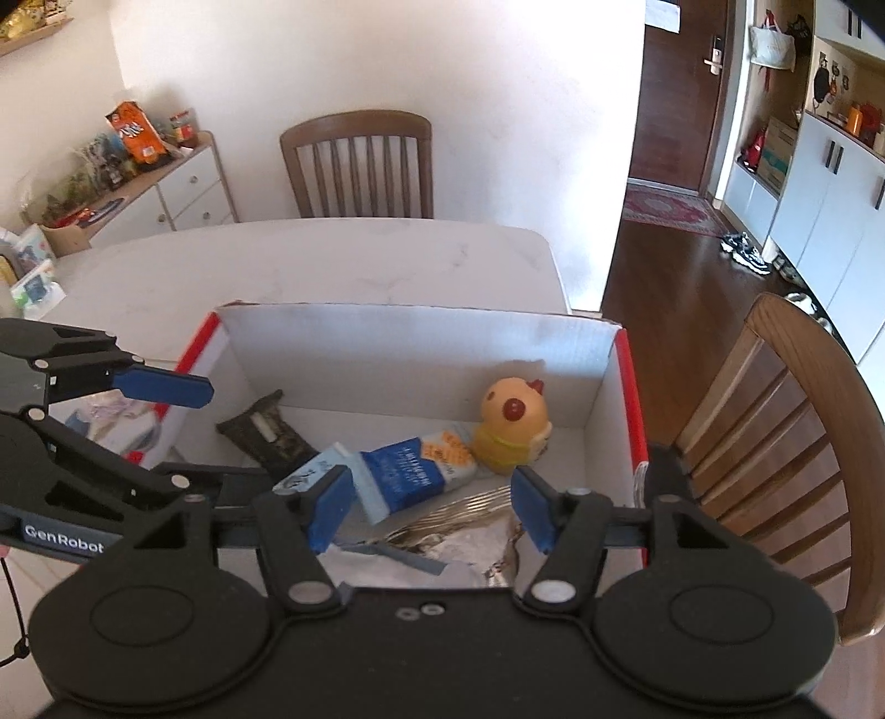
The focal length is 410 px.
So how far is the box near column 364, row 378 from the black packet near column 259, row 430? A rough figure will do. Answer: 8 cm
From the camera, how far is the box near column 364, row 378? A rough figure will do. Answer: 29 cm
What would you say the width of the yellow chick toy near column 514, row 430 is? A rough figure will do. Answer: 4 cm
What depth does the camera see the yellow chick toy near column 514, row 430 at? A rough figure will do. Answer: 24 cm
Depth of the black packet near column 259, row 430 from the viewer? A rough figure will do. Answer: 27 cm
